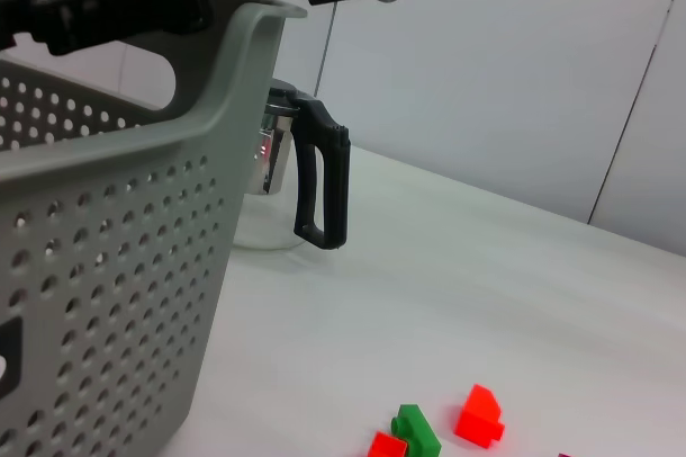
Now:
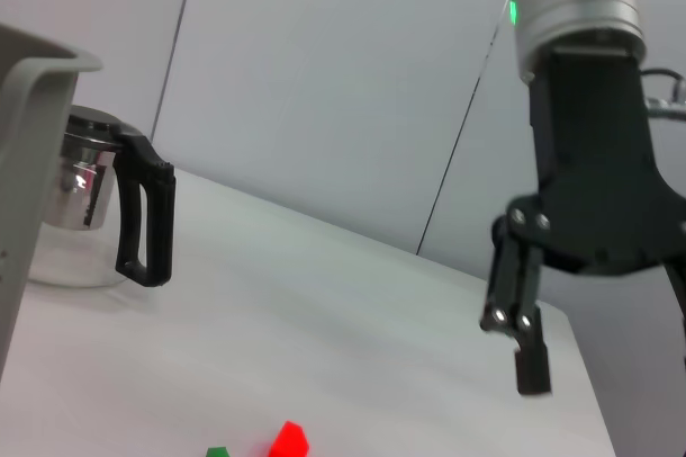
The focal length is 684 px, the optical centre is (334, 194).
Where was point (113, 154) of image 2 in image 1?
[290, 119]
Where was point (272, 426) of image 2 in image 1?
[459, 389]
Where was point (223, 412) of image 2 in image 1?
[408, 372]
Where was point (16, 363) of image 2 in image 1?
[213, 316]
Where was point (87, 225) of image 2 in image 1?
[266, 190]
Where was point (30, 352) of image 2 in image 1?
[225, 307]
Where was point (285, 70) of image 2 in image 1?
[443, 35]
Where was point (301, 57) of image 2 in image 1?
[460, 21]
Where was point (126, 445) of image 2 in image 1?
[321, 396]
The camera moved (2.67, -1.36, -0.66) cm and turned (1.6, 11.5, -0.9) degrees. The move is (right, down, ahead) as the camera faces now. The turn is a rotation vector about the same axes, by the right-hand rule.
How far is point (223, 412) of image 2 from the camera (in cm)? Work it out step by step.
Match in image 1: (408, 372)
Lens distortion: small
With the camera's turn undone = (408, 372) rotated by (-1.6, -11.5, 0.9) degrees = (267, 392)
Shift in x = 267 - 223 = 44 px
Pixels from centre = 267 - 334 = -67 px
Depth = (focal length * move right - pixels from centre * move ahead) / shift = (684 * 2.67 - (-67) * (-0.66)) / 44 = (1826.28 - 44.22) / 44 = 1782.06 / 44 = 40.5 cm
